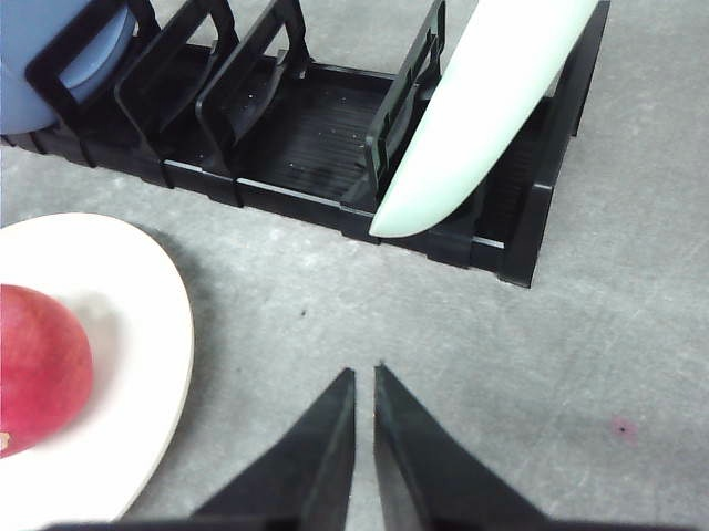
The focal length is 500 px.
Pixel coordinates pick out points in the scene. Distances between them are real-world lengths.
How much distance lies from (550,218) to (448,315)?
80 millimetres

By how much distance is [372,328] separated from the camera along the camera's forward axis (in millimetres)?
257

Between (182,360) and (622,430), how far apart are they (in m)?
0.20

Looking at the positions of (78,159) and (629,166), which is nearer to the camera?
(629,166)

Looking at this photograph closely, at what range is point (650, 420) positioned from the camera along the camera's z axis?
0.21m

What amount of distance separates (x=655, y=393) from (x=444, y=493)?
0.621ft

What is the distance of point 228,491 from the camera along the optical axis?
73mm

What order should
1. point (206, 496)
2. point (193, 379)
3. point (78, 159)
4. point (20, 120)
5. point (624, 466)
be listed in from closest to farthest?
point (624, 466) < point (206, 496) < point (193, 379) < point (20, 120) < point (78, 159)

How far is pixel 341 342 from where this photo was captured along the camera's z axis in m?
0.26

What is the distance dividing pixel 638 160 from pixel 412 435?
256 mm

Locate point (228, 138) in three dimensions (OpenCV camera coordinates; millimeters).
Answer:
(-74, -69, 276)

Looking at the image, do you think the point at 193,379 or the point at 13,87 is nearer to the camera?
the point at 193,379

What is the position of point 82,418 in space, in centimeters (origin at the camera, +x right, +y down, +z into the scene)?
(-14.5, 8.0, 25.9)

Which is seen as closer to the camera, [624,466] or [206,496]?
[624,466]

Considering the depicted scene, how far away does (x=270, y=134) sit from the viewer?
0.32 meters

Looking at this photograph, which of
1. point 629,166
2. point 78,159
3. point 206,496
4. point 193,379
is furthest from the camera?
point 78,159

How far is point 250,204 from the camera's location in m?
0.31

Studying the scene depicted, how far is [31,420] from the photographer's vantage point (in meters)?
0.22

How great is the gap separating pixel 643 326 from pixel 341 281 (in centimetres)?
14.9

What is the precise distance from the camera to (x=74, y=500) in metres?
0.23

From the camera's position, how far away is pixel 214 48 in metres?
0.34

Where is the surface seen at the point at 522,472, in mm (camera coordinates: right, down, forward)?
(67, 89, 213)

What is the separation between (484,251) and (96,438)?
0.22m
